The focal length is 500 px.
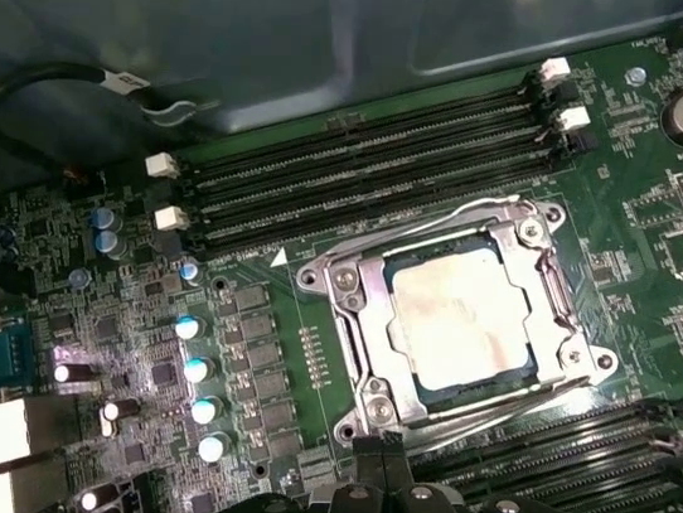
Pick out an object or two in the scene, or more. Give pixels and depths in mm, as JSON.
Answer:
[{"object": "cpu", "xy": [459, 320], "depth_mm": 172}]

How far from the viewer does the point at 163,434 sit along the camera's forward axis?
0.172 m

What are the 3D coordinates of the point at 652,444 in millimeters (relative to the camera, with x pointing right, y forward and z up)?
(105, 164, -63)

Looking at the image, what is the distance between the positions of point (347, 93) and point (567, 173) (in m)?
0.090

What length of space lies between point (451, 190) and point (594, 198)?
55mm

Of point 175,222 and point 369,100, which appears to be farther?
point 369,100

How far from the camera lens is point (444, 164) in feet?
0.619

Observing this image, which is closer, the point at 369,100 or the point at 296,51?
the point at 296,51

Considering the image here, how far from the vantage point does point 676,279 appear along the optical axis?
181 mm

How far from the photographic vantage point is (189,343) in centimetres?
17.8

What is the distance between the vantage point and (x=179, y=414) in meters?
0.173

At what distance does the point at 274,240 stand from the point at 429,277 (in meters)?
0.058

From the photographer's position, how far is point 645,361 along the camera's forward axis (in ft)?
0.573

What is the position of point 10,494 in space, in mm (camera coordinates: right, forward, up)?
(-95, 143, -69)

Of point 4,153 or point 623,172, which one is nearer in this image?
point 4,153

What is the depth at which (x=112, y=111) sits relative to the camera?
0.166 m

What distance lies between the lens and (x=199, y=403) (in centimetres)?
16.6
